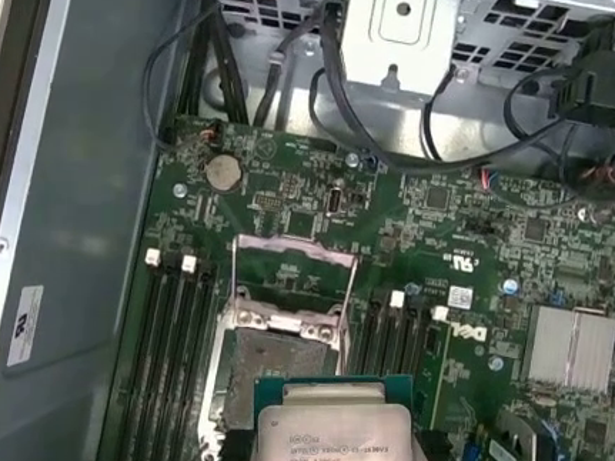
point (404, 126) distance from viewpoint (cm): 34
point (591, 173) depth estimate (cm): 32
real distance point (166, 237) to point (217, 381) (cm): 9
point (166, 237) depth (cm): 32
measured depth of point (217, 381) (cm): 32
